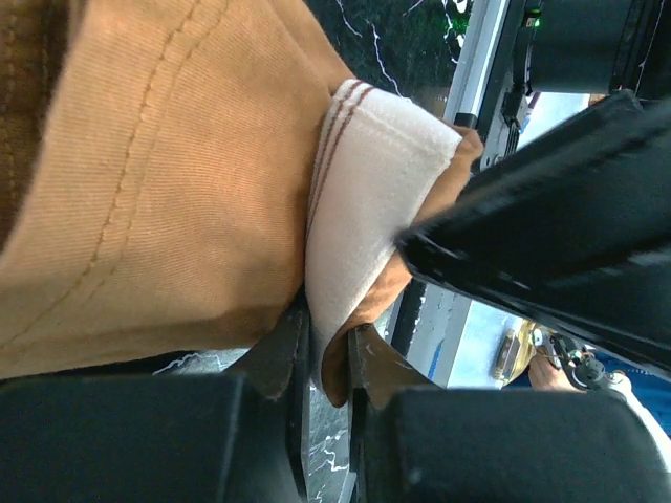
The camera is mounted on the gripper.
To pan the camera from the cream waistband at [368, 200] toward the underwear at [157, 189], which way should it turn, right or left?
left
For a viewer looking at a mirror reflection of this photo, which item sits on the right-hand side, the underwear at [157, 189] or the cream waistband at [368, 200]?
the underwear
